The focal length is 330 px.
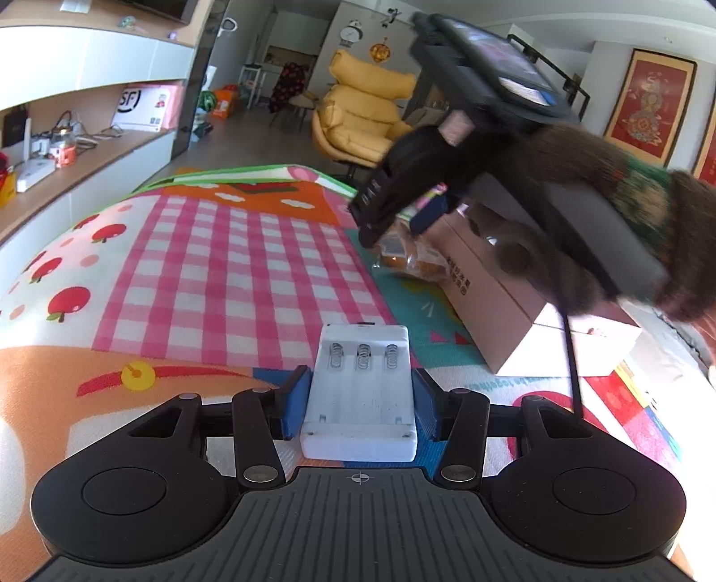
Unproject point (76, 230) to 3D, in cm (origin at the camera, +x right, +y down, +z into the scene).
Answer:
(-24.5, -5.7, 21.1)

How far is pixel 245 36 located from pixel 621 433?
5.061 meters

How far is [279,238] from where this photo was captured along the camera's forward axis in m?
0.286

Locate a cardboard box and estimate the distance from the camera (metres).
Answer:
[488, 309], 0.247 metres

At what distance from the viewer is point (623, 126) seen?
170.2cm

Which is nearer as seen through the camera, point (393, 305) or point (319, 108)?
point (393, 305)

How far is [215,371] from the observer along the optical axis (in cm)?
15.0

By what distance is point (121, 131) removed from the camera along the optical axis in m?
1.228

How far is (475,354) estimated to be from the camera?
24.4 cm

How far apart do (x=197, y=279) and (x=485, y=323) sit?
21.1cm

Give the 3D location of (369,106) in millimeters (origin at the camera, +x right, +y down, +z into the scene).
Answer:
(76, -1296, 2043)

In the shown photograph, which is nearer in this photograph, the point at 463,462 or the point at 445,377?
the point at 463,462

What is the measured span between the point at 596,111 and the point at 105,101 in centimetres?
338.8

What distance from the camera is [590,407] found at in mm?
236

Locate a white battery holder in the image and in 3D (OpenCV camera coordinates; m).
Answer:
(363, 394), at (0.002, 0.038, 0.126)

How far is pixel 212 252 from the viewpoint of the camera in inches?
8.87

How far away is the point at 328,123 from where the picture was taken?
163.1 cm

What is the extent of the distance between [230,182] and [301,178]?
124mm

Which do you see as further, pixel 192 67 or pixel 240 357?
pixel 192 67
